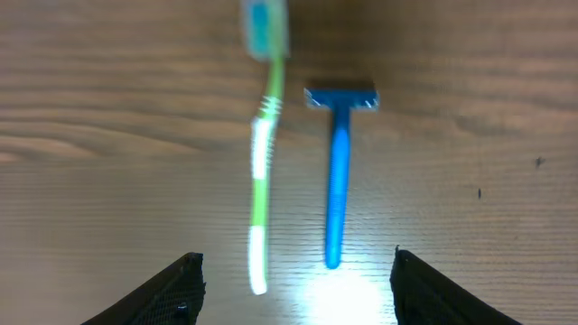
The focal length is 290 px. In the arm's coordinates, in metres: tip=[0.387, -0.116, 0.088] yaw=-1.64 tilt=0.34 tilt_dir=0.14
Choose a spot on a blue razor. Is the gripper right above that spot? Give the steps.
Blue razor: at (341, 99)
Spot straight below the gripper: (300, 196)
Error right in the image: about 0.024 m
Error up in the image: about 0.061 m
Image right, in the arm's axes = (cos(yaw), sin(yaw)) = (cos(-1.64), sin(-1.64)) = (-0.069, -0.998)
Image up, in the arm's axes = (-sin(yaw), cos(yaw)) = (0.998, -0.069)
Move = error right * image right + error up * image up = 0.024 * (-0.069, -0.998) + 0.061 * (0.998, -0.069) = (0.059, -0.028) m
Goal = tip + move = (0.387, -0.116) + (0.059, -0.028) = (0.446, -0.144) m
Distance to move = sqrt(0.059^2 + (-0.028)^2) = 0.065 m
Lined up (within 0.02 m)? 0.065 >= 0.02, so no
